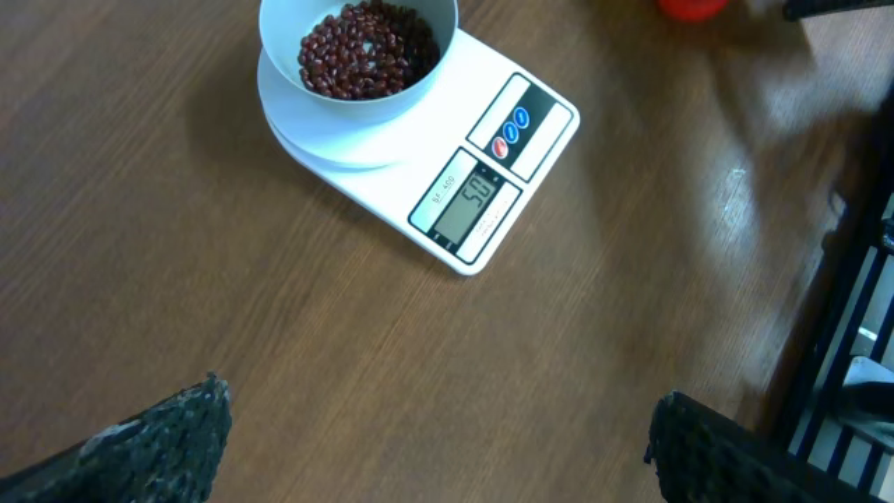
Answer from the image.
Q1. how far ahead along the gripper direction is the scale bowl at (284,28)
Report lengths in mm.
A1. 255

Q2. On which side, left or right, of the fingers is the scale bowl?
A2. left

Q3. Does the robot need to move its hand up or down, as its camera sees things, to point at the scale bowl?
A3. up

